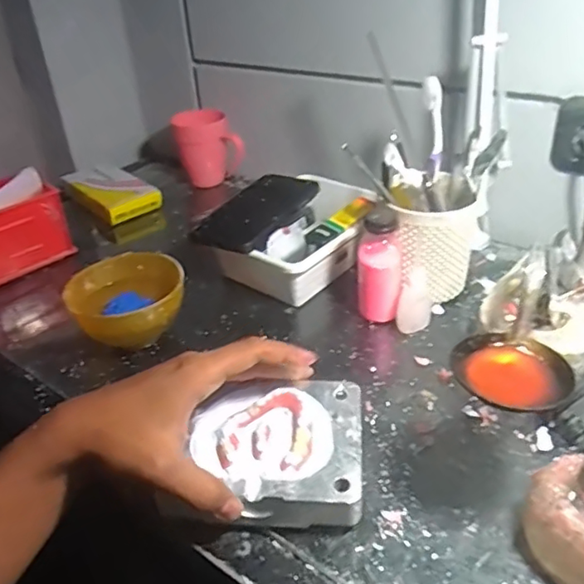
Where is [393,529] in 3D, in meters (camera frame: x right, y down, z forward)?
(0.067, 0.158, 0.392)

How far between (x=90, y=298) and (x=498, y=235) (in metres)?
0.460

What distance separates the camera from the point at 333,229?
60.6 cm

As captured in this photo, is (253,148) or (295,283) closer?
(295,283)

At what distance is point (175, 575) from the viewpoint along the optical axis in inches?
17.74

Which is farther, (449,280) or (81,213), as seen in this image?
(81,213)

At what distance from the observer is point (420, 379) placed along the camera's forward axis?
50.2 centimetres

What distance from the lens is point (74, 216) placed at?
0.808 meters

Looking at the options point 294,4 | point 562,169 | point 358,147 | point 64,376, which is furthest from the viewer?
point 294,4

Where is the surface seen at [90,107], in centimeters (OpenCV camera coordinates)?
(-42.2, -38.6, 119.2)

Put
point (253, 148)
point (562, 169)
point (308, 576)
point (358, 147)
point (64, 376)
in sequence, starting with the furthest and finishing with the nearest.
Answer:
point (253, 148) > point (358, 147) > point (562, 169) > point (64, 376) > point (308, 576)

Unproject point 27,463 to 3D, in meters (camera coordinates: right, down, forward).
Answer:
(-0.165, 0.107, 0.364)

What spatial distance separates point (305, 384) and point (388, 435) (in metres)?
0.076

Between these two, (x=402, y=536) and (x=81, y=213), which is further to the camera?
(x=81, y=213)

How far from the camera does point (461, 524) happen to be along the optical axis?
1.286 feet

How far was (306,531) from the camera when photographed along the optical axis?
1.288 feet

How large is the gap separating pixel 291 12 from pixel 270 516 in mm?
891

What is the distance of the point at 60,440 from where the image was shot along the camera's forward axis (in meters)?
0.367

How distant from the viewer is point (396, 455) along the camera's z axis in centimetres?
44.2

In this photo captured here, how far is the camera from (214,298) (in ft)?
2.119

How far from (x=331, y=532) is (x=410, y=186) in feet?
0.982

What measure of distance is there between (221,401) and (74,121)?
997mm

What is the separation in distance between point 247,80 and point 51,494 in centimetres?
59.2
